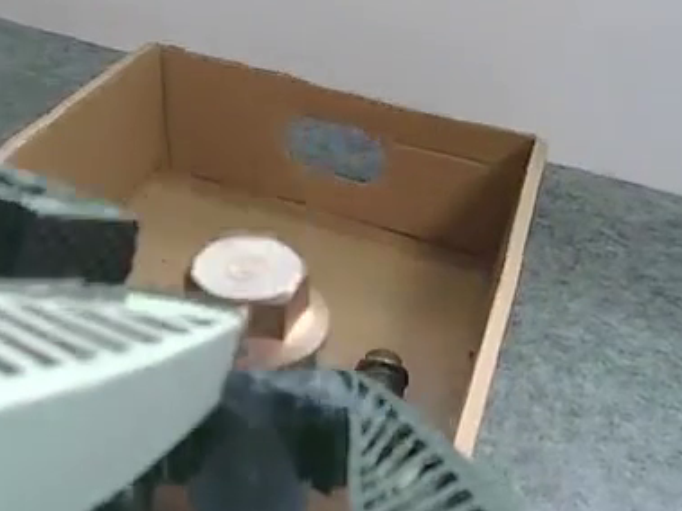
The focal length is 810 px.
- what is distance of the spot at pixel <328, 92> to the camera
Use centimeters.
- Maybe 36.2 centimeters.
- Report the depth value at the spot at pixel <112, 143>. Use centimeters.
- Somewhere near 35.2 centimeters.
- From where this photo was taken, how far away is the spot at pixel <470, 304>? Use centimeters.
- It's about 35.8 centimeters away.
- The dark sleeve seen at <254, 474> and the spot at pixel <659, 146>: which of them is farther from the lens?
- The more distant is the spot at pixel <659, 146>.
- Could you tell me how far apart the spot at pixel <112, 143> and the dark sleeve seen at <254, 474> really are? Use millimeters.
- About 266 millimeters, straight-line.
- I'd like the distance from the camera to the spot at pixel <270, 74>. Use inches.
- Maybe 14.3 inches.
